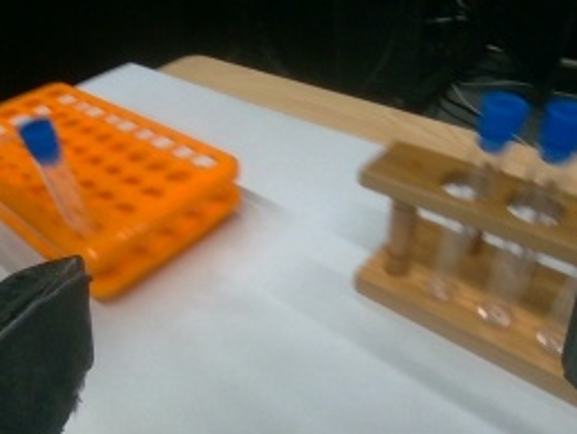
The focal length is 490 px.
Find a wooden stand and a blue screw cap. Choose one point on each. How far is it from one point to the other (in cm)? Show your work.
Wooden stand: at (410, 171), depth ≈ 22.6 cm
Blue screw cap: at (571, 119), depth ≈ 17.3 cm
Difference across the image ≈ 4.5 cm
Depth difference = 22.6 − 17.3 = 5.3 cm
Total distance = √(difference across the image² + depth difference²) = √(4.5² + 5.3²) = 7.0 cm
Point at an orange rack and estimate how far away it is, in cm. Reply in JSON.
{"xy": [153, 177], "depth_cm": 31.2}
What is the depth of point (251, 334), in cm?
27.1
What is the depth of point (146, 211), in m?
0.286
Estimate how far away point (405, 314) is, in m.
0.268
